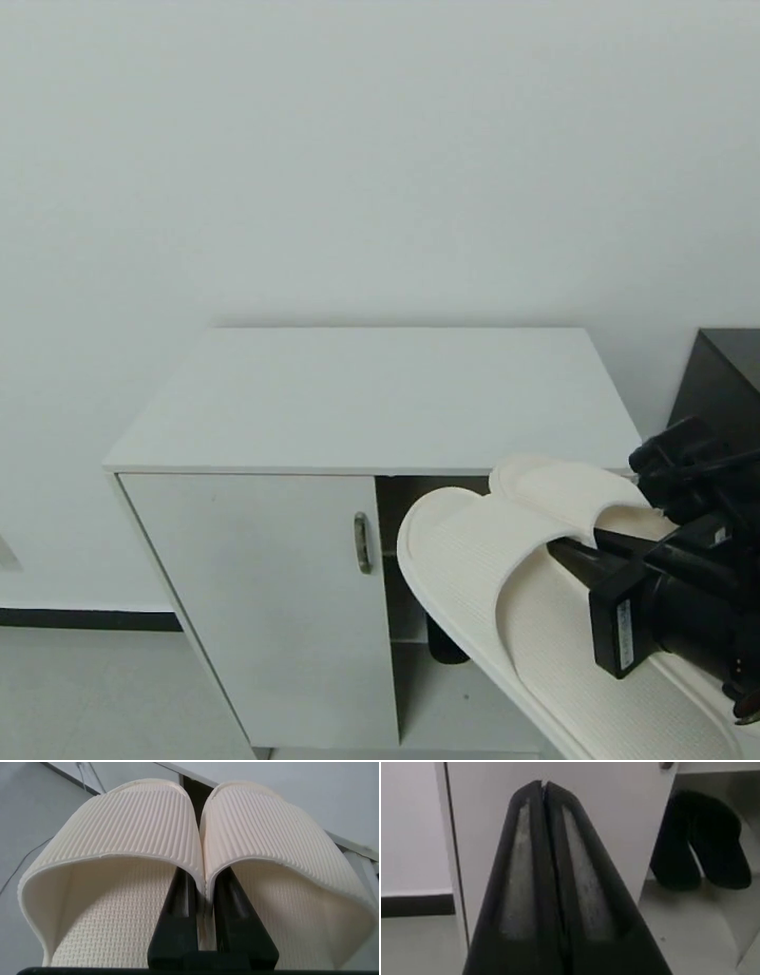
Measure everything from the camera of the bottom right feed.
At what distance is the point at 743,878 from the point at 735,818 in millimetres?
127

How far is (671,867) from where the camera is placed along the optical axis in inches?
34.00

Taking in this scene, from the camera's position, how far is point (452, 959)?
1.133 meters

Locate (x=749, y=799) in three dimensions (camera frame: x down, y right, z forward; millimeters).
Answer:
(-139, 348, 966)

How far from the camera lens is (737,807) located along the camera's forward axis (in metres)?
1.002

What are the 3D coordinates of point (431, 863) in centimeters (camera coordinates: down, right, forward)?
(-1.1, -33.2, 107.0)

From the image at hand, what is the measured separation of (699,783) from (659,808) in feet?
1.437

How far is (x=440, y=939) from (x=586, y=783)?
0.743 metres

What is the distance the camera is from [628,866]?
2.308 feet

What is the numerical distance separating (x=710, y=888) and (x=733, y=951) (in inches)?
6.05

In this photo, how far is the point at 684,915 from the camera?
111.0 cm

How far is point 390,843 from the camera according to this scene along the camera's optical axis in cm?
100.1

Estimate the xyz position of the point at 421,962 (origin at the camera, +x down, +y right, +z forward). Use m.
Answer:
(0.229, -0.366, 1.119)

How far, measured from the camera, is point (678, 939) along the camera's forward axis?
107.5 cm

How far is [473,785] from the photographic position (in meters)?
0.531

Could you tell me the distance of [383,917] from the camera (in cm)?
117.0
